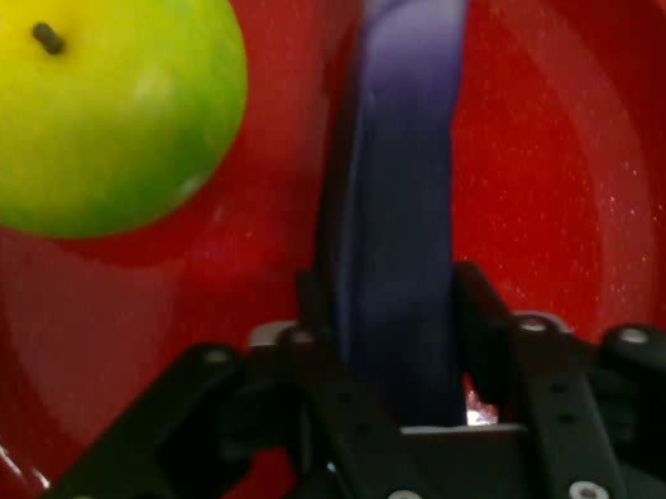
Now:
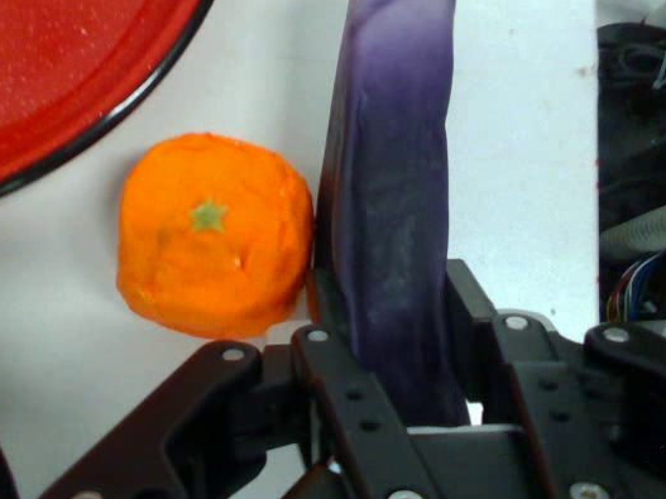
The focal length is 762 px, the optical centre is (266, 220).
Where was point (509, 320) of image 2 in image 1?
moved
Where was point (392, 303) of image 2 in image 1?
moved
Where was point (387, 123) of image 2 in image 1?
moved
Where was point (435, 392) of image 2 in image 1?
moved
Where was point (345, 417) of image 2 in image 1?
on the gripper
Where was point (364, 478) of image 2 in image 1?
on the gripper
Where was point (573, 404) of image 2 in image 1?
on the gripper
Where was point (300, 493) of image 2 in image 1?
on the gripper
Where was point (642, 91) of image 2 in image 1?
out of view
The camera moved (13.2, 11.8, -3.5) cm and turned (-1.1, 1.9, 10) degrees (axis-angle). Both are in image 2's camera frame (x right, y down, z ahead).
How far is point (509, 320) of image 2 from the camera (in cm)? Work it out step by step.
In image 1: it moved, so can't triangulate
Depth by eye ≈ 15.4 cm
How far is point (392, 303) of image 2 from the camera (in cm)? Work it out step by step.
In image 1: it moved, so can't triangulate
Depth by eye ≈ 18.0 cm
